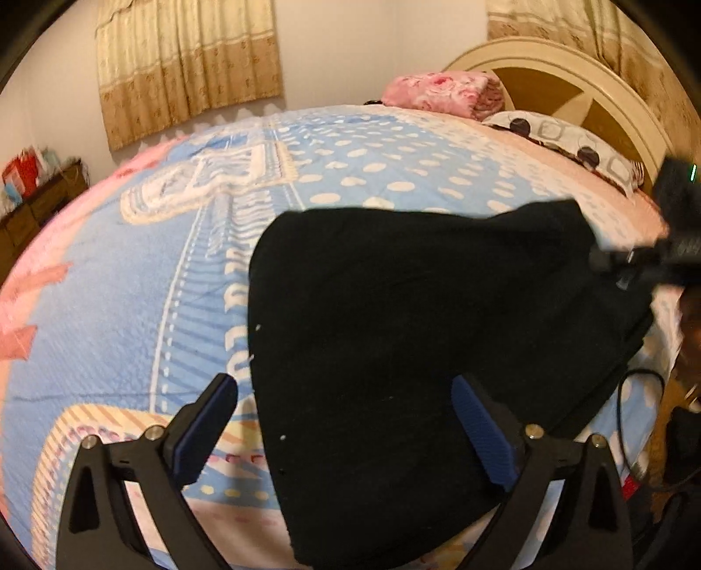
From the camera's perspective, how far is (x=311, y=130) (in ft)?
1.819

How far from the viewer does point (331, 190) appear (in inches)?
11.25

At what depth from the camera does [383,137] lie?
1.523ft

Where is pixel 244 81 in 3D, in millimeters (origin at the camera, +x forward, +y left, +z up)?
(1400, 728, 1626)

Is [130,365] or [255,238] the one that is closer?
[130,365]

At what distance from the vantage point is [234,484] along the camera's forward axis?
91mm

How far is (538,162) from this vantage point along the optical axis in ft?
1.500

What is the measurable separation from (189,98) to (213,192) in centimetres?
194.7

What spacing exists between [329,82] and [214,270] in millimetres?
2259

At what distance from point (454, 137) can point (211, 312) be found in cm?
64.5

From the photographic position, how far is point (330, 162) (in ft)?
1.182

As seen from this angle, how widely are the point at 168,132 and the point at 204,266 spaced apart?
2220 mm

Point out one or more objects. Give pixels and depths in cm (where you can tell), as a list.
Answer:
- pink folded blanket (442,89): 86.0 cm
- dark cabinet (40,205)
- headboard (569,83)
- cable (619,415)
- blue polka-dot bedspread (175,281): 18.6 cm
- patterned pillow (565,140)

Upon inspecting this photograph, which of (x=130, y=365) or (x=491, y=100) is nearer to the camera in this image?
(x=130, y=365)

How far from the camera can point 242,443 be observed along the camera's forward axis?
0.346ft

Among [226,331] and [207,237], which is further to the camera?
[207,237]

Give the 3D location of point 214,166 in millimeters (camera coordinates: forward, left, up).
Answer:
(396, 227, 237)

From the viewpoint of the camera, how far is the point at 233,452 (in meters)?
0.102
